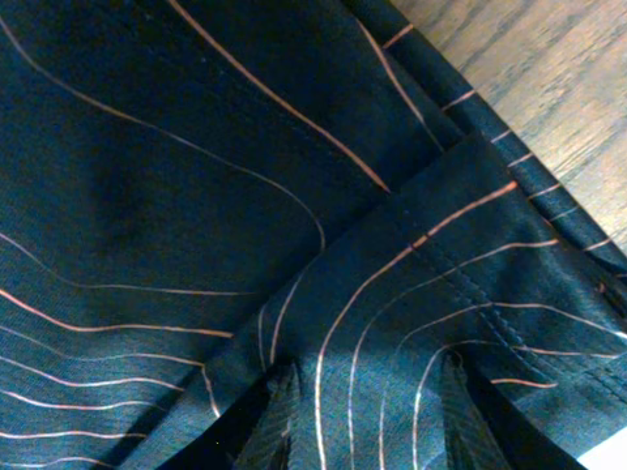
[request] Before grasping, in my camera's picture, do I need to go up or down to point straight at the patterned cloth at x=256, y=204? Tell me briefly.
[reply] Up from the camera's view.
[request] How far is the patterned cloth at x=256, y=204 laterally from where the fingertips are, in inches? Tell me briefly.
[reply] My estimate is 0.9 in to the left.
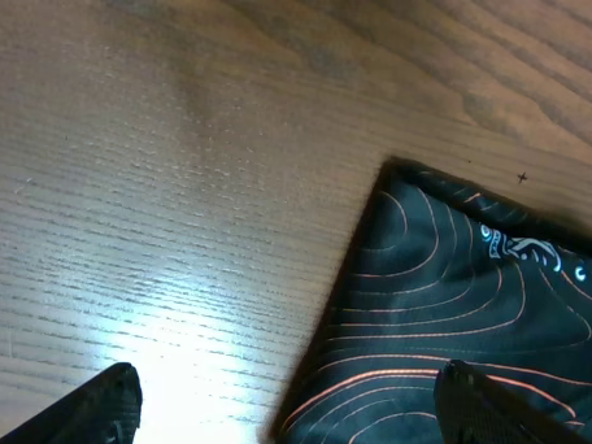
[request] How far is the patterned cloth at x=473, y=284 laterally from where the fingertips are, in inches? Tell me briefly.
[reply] My estimate is 3.9 in to the right.
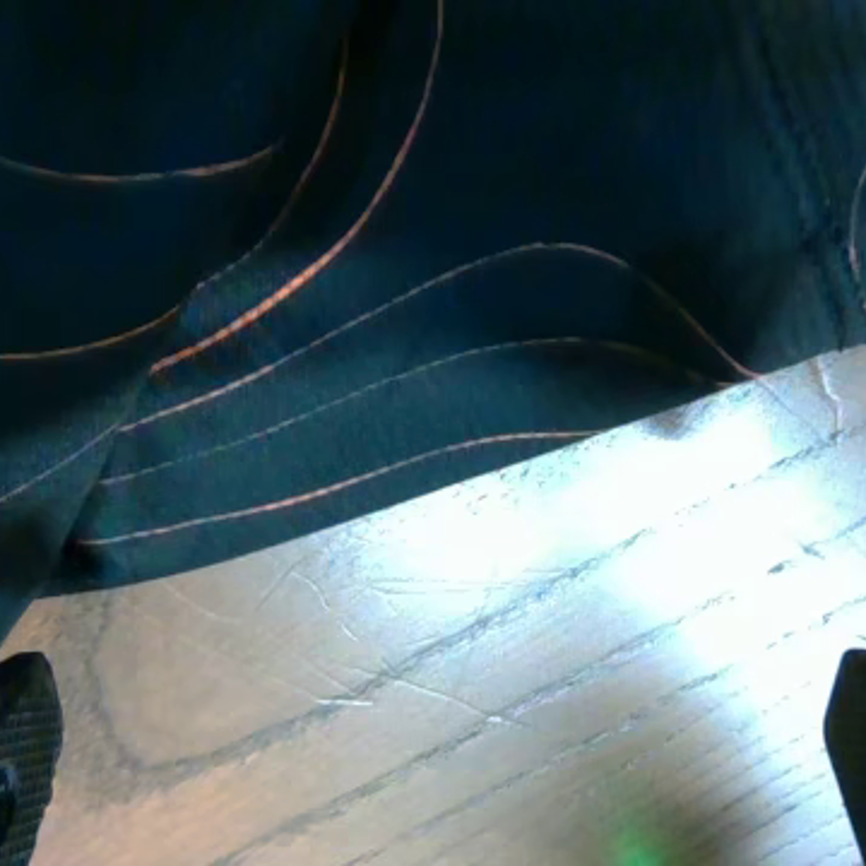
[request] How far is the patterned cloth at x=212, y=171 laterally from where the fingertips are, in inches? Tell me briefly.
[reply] My estimate is 0.9 in to the left.
